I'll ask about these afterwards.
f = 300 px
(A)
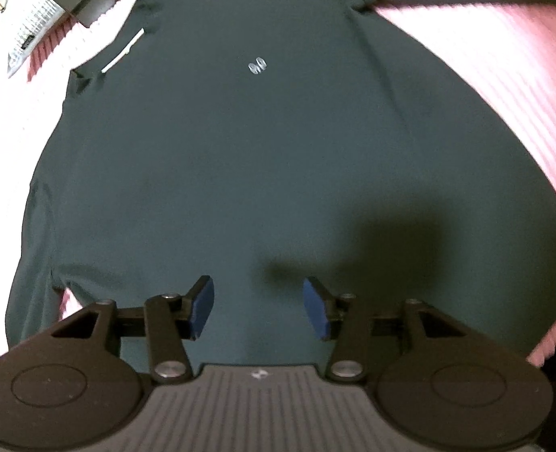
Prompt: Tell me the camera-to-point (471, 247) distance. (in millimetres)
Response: approximately 232 mm

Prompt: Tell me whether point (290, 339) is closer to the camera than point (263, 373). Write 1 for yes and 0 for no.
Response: 0

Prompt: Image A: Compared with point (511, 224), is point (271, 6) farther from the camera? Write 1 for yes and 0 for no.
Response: 1

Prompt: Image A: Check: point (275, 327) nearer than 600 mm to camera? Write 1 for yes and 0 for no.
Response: 1

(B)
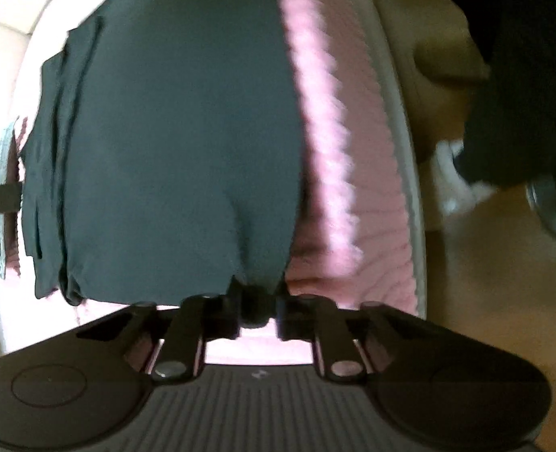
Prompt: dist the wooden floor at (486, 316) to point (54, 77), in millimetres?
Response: approximately 1040 mm

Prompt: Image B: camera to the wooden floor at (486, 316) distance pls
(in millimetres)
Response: approximately 539 mm

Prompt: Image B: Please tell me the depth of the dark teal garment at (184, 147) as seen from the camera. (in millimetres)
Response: approximately 222 mm

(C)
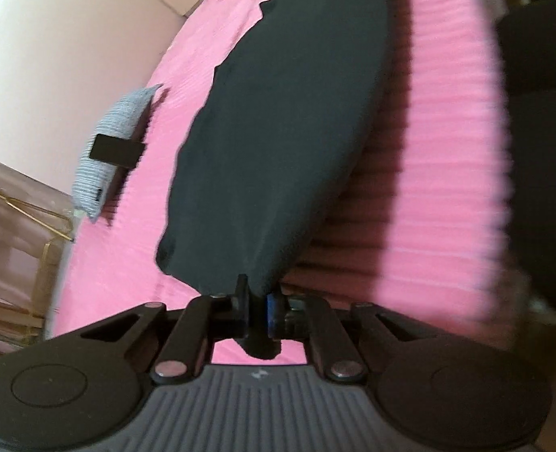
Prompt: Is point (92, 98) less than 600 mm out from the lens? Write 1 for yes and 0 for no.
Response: 0

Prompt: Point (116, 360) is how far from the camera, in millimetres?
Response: approximately 61 mm

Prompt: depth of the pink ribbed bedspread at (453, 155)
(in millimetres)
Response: approximately 151 mm

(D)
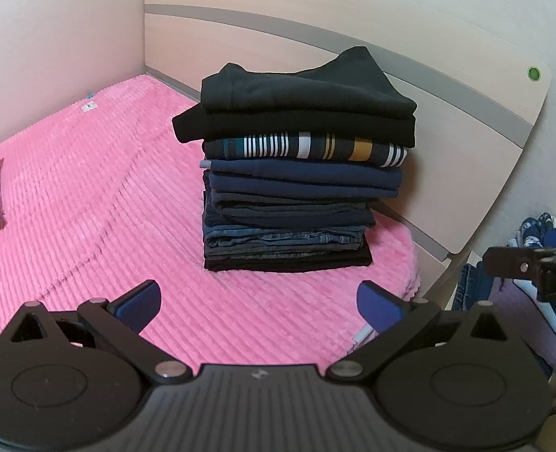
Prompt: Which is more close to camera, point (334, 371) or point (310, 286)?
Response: point (334, 371)

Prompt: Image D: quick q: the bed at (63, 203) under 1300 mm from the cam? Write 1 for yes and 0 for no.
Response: 1

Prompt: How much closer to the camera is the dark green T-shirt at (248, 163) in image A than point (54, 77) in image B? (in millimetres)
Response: 140 mm

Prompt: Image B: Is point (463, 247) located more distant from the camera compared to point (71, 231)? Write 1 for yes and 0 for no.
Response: 1

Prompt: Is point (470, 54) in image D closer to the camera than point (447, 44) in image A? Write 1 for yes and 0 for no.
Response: 0

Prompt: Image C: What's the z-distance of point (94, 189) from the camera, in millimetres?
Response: approximately 727 mm

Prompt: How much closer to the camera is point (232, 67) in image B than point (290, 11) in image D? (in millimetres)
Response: 399 mm

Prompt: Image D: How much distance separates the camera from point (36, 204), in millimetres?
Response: approximately 635 mm

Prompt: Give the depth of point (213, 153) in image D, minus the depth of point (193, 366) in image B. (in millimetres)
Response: 362 mm

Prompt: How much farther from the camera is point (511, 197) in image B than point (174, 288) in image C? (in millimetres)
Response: 180 mm

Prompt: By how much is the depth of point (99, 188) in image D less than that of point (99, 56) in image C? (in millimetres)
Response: 439 mm

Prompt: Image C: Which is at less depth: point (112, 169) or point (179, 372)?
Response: point (179, 372)

